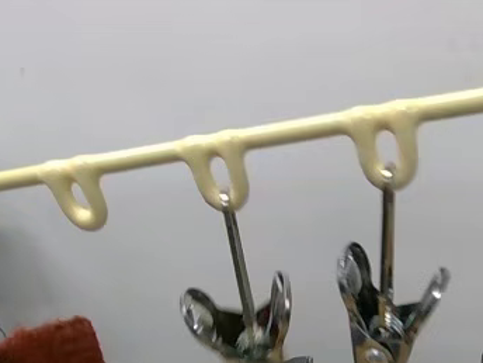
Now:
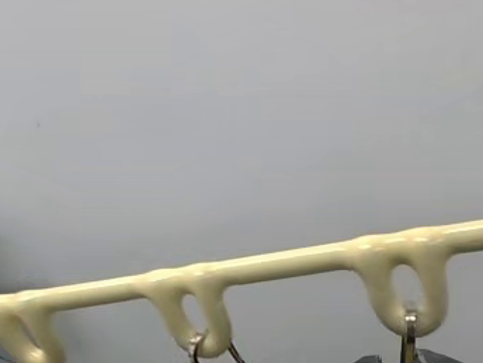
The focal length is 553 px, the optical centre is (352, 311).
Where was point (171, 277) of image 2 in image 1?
moved
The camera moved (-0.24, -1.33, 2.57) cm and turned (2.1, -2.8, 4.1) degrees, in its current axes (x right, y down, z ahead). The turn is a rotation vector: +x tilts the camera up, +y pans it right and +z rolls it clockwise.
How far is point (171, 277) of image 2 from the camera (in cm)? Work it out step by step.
Same point in image 1: it moved, so can't triangulate
Depth by eye ≈ 11.6 cm
